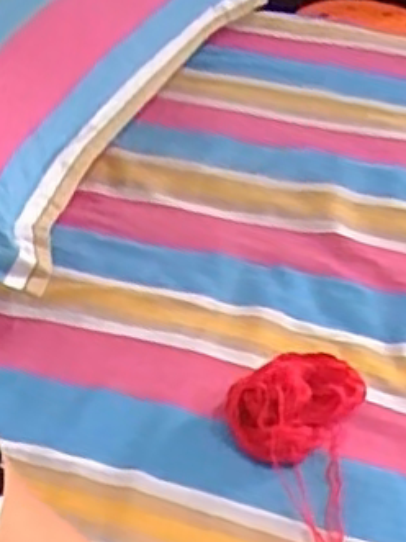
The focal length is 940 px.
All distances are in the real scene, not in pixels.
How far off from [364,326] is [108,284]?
21.6cm

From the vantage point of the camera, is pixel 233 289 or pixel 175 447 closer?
pixel 175 447

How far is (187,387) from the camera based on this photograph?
70.5 cm

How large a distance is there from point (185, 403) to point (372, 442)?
5.52 inches

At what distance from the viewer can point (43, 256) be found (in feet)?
2.427

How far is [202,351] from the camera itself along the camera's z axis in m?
0.732

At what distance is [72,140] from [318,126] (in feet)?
0.948

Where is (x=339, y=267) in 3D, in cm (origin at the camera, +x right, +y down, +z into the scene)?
(12.1, -0.3, 83.2)

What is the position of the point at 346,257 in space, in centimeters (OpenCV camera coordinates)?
(12.8, -1.1, 84.1)

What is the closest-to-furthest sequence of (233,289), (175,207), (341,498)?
(341,498), (233,289), (175,207)

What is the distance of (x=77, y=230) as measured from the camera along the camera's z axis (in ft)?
2.900

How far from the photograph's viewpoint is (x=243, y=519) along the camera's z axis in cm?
60.2

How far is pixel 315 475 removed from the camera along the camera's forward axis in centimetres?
63.2

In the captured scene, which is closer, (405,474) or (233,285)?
(405,474)

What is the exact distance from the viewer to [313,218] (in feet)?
2.916

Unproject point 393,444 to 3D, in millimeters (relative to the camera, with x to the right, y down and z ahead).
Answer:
(137, 125, 669)

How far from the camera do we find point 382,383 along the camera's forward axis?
2.334 ft

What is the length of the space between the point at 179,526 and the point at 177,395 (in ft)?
0.435

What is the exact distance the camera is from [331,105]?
1.065 m

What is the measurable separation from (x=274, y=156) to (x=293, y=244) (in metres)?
0.149

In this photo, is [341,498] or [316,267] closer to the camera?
[341,498]

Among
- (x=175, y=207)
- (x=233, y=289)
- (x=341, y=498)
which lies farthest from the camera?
(x=175, y=207)

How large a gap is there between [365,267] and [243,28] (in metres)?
0.536
